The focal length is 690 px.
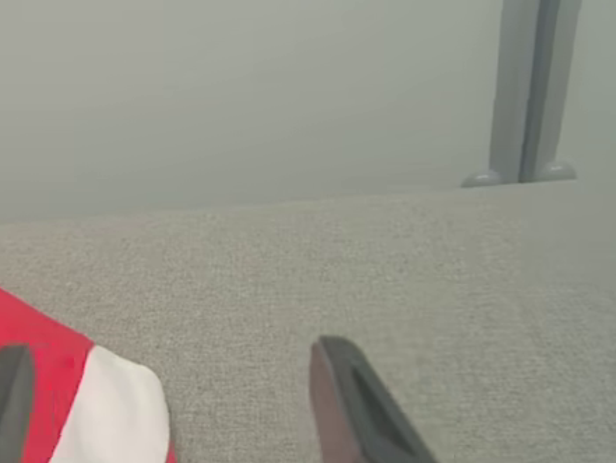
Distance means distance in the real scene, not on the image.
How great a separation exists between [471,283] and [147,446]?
0.183 metres

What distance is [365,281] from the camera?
1.139ft

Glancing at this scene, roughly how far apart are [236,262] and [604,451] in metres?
0.184

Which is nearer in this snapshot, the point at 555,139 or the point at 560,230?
the point at 560,230

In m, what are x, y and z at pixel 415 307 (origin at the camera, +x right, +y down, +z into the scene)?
(0.047, 0.034, 0.329)

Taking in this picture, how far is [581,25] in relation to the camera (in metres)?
0.674

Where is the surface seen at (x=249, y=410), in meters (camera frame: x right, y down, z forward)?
(-0.023, 0.069, 0.268)

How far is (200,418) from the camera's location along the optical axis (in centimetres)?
26.3

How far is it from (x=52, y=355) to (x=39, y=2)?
47.5cm

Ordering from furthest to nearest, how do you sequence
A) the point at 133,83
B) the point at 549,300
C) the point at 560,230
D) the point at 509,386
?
1. the point at 133,83
2. the point at 560,230
3. the point at 549,300
4. the point at 509,386

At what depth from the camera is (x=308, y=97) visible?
0.686 metres

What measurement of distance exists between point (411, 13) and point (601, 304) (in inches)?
15.53

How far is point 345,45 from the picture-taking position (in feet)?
2.179

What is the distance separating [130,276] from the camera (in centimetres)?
35.6

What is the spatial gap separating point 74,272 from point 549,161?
52.4 centimetres

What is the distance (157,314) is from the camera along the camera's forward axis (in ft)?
1.060

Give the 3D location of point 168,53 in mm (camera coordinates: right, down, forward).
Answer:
(-133, -170, 653)

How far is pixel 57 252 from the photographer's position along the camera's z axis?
1.256 feet

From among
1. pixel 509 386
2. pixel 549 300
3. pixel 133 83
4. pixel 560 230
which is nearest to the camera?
pixel 509 386

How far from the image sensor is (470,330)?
315 mm

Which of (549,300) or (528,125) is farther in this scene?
(528,125)

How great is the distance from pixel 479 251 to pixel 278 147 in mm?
367
